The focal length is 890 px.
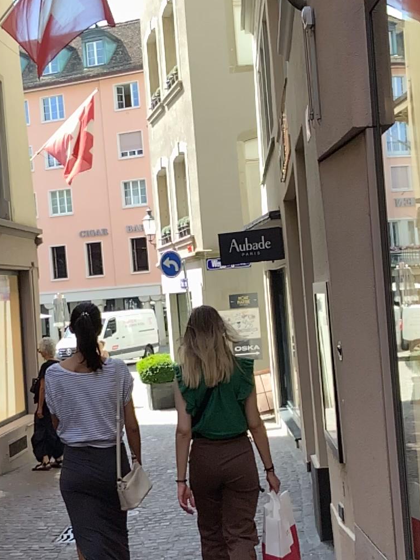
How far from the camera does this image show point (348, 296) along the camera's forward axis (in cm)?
369

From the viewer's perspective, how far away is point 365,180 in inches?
137

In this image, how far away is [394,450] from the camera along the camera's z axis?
359 cm

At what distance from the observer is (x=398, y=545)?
359 cm

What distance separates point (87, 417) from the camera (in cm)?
409

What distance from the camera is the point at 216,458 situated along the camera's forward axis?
4.22 metres

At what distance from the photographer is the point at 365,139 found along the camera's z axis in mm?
3473

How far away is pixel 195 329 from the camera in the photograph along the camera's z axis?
417 centimetres

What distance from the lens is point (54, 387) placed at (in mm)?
4119
